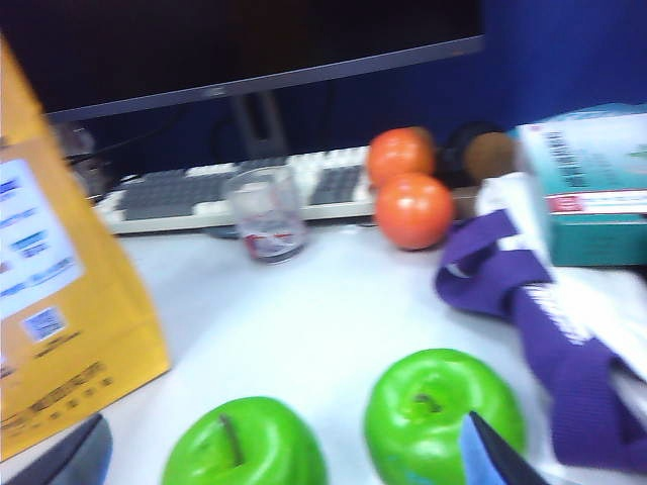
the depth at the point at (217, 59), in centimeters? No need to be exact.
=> 53 cm
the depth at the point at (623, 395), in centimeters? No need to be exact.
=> 23 cm
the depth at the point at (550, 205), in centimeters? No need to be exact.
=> 30 cm
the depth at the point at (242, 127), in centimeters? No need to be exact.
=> 67 cm
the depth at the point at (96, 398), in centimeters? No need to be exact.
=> 35 cm
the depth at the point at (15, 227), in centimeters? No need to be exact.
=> 28 cm
